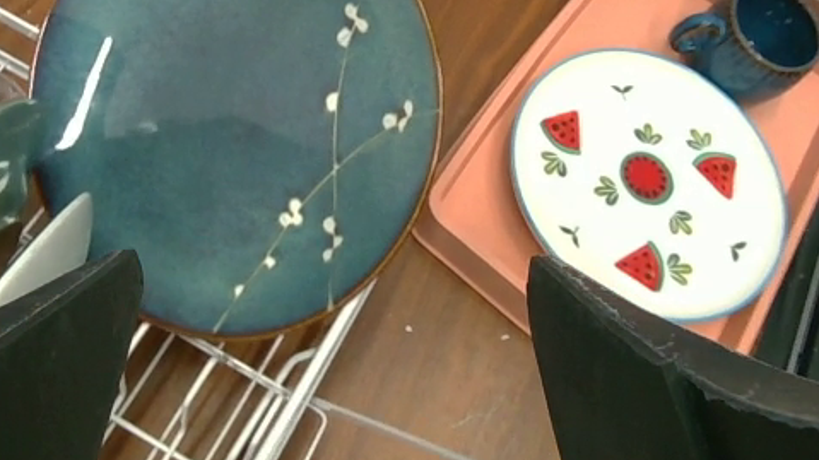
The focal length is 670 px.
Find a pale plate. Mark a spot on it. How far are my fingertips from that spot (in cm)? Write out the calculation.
Where the fingertips would meet: at (331, 269), depth ≈ 14.8 cm
Pale plate: at (621, 132), depth ≈ 49.0 cm
Forward = object depth - fingertip depth = 49.0 - 14.8 = 34.2 cm
Right of the fingertips ≈ 19.5 cm
Down from the fingertips ≈ -4.4 cm
Total distance = √(forward² + right² + down²) = √(34.2² + 19.5² + (-4.4)²) = 39.6 cm
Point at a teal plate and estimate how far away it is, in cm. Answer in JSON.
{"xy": [238, 84], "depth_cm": 32.8}
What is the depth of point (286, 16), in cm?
31.6
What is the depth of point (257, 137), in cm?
32.5
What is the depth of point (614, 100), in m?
0.499
